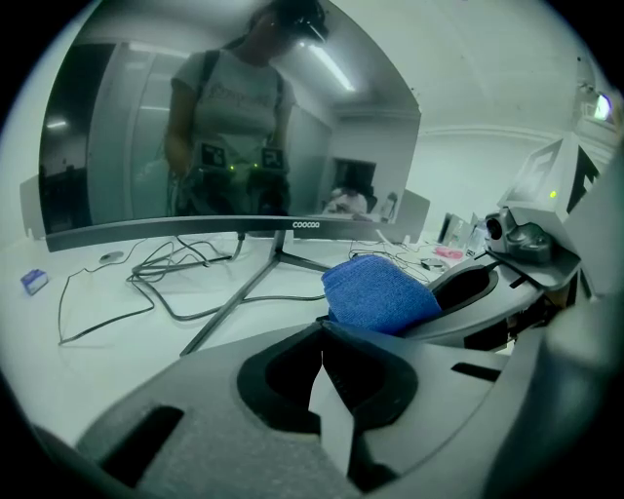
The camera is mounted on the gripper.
How far away does the spot at (201, 240) sit from the point where this was shot? (Unit: mm) Return JSON.
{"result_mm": 333}
In terms of depth, which comes first from the camera: the spot at (324, 171) or the spot at (431, 132)? Return JSON.
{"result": "spot at (324, 171)"}
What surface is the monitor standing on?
The monitor is standing on a white desk with loose cables on it.
Checking: how far is the spot at (303, 233) from my camera right now? (Unit: mm) Return JSON.
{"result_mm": 453}
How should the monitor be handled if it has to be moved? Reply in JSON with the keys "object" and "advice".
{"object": "monitor", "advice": "Hold it by the frame or stand, avoid pressing on the screen, and keep its cables from snagging."}
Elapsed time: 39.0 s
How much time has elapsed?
The elapsed time is 39.0 s.
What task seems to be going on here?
It looks like the gripper is being used to handle a blue cloth, perhaps to wipe the monitor or desk.
Tell which is farther away: the spot at (441, 154) or the cloth at pixel (375, 293). Return JSON.
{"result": "spot at (441, 154)"}
